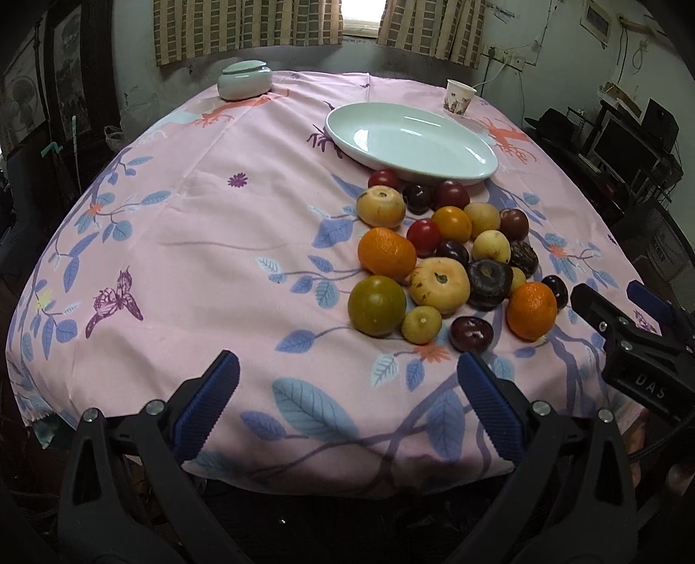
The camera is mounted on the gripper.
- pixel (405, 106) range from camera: 16.0 inches
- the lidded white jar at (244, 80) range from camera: 17.8 inches
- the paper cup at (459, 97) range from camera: 18.3 inches
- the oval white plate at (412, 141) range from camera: 14.6 inches
